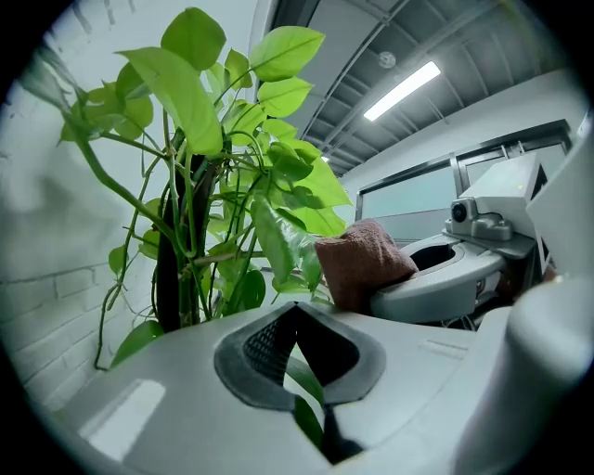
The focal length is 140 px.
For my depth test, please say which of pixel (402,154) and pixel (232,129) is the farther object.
In terms of distance to the camera, between pixel (402,154) and pixel (232,129) the larger belongs to pixel (402,154).
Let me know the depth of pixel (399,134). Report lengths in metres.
Pixel (399,134) sits 1.90 m from the camera.
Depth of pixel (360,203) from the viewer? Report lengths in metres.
From where the picture was taken, pixel (360,203) is about 3.05 m away.
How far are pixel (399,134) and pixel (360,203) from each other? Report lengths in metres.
The distance separating pixel (399,134) and pixel (360,203) is roughly 1.67 m.
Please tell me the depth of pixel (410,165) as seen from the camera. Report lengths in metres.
From the lens, pixel (410,165) is about 1.85 m away.
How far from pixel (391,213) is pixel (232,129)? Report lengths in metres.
The vector from pixel (232,129) to pixel (391,213) has a length of 2.73 m.
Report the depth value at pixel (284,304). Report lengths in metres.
The distance from the camera to pixel (284,304) is 0.10 m.
